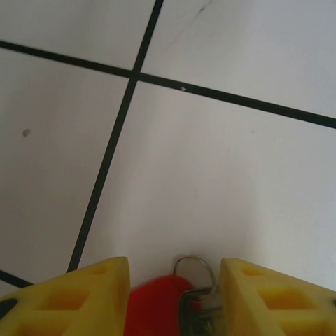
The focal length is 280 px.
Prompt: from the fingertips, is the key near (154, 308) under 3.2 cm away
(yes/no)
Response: Yes

